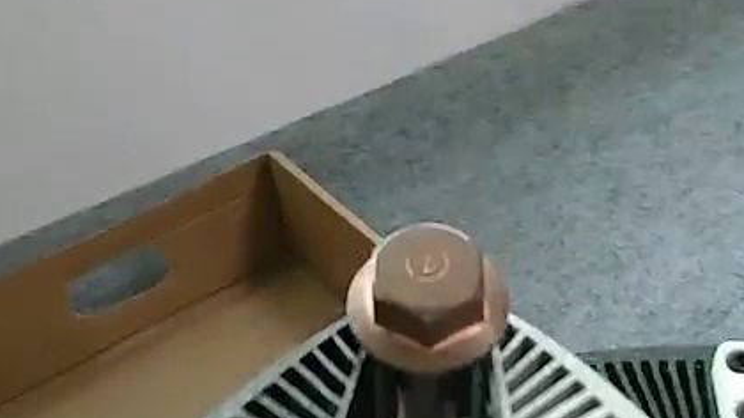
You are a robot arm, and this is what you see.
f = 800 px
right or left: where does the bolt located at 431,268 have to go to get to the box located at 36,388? left
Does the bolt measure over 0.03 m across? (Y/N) N
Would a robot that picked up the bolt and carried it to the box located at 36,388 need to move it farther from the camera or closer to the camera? farther
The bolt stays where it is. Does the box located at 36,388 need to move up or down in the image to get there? up
